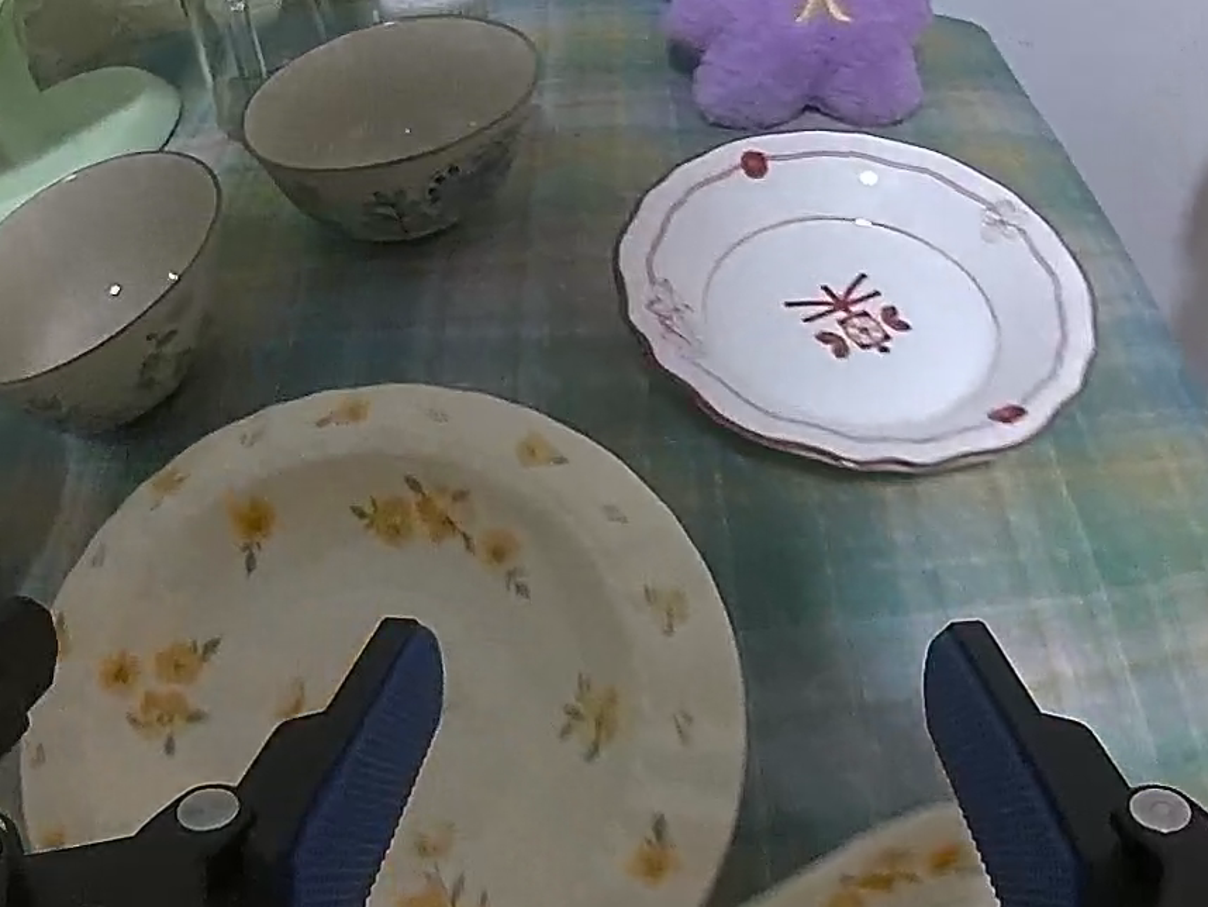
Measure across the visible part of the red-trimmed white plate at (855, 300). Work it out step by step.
Physical span ≈ 17.3 cm
Opposite edges: (627, 229), (1087, 369)
Apparent span = √((1087 - 627)² + (369 - 229)²) = 481 px
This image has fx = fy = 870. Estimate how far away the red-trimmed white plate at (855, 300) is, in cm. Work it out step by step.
Distance from the camera = focal length · physical span / apparent span = 870 · 17.3 / 481 = 31.3 cm
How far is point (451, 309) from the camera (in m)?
0.335
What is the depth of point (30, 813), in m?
0.169
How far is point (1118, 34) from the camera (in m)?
0.537
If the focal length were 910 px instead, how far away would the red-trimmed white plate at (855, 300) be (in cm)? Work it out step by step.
Distance from the camera = focal length · physical span / apparent span = 910 · 17.3 / 481 = 32.7 cm
